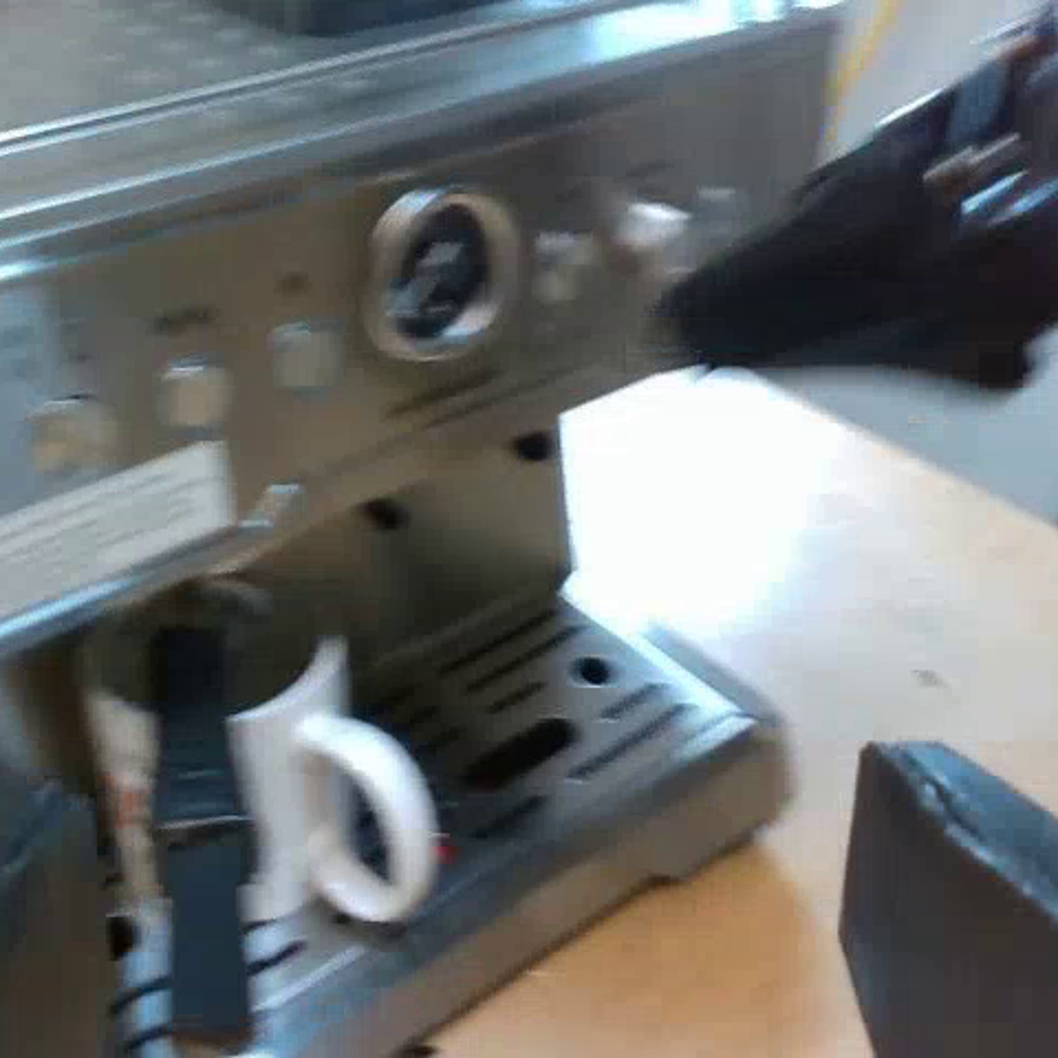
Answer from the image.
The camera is 41.9 centimeters above the table.
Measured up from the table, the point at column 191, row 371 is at 27.4 centimeters.
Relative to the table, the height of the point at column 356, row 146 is 31.2 centimeters.
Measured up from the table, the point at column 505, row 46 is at 32.0 centimeters.
